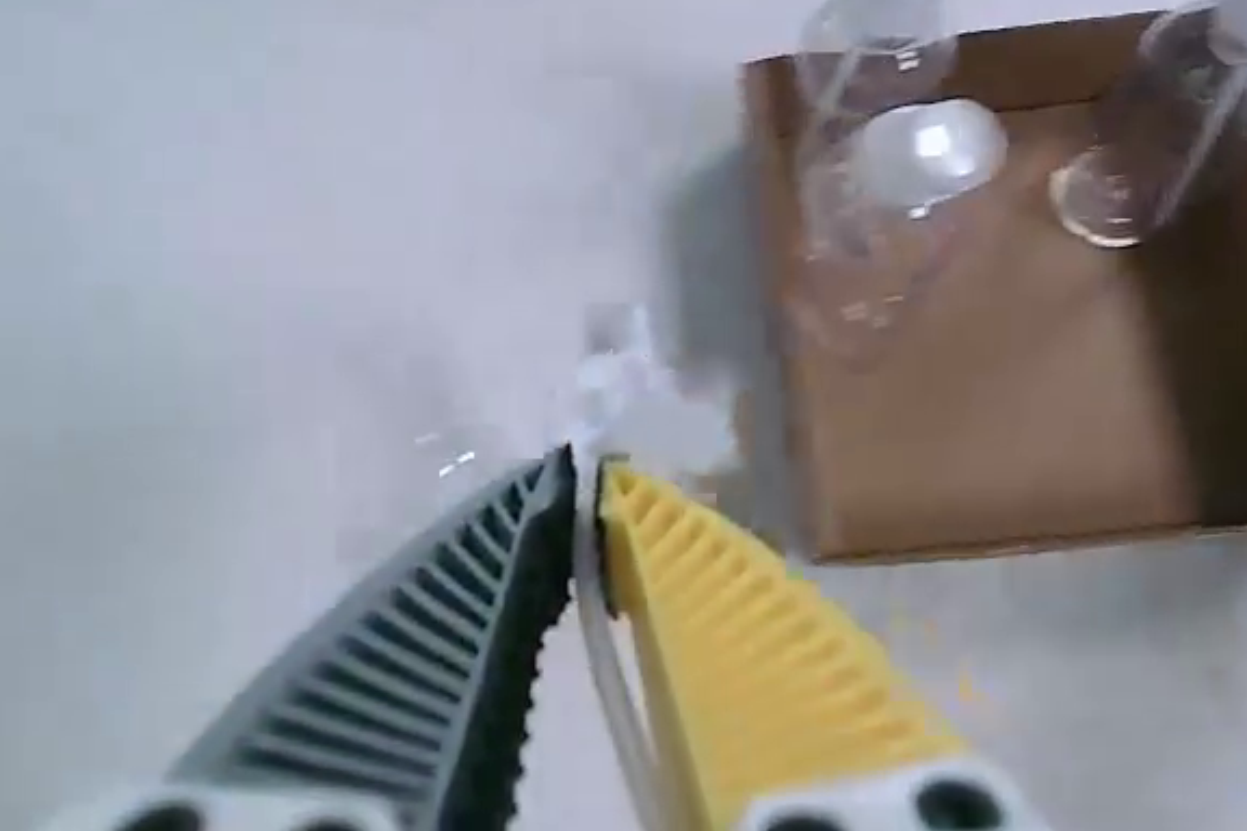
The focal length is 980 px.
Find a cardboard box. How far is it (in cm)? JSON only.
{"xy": [1077, 394], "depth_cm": 30.7}
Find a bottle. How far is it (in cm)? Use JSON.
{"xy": [1213, 81], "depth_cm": 23.4}
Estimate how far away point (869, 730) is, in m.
0.086
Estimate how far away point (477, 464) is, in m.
0.314
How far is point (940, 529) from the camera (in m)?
0.299
